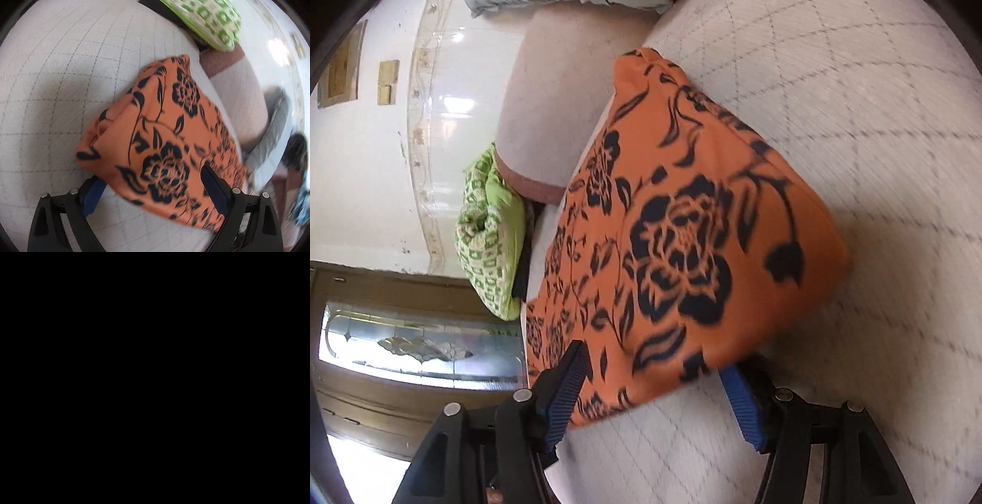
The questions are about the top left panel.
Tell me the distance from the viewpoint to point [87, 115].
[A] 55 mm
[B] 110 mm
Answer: B
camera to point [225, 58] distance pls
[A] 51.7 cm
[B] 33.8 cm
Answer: B
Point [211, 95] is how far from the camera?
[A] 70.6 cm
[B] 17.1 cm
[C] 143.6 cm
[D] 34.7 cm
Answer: D
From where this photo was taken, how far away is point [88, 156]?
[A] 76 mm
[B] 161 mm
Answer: A
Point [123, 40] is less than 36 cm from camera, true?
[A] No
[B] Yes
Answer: B
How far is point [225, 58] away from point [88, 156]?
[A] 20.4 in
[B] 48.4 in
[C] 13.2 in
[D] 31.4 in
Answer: A
